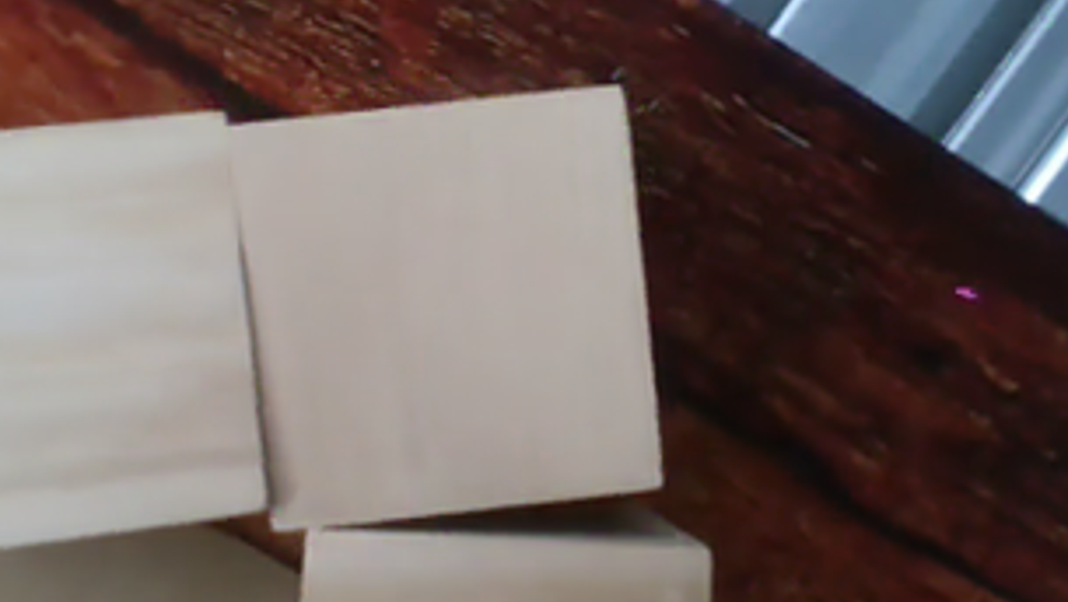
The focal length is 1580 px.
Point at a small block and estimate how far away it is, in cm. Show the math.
Pixel: (442, 218)
Edge pixels: (426, 105), (470, 508)
Apparent span = sqrt((470 - 426)^2 + (508 - 105)^2) = 405 px
True span ≈ 5.9 cm
Depth = focal length * true span / apparent span = 1580 * 5.9 / 405 = 23.0 cm
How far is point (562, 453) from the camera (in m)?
0.232
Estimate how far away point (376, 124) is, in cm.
22.9
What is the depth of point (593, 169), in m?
0.231
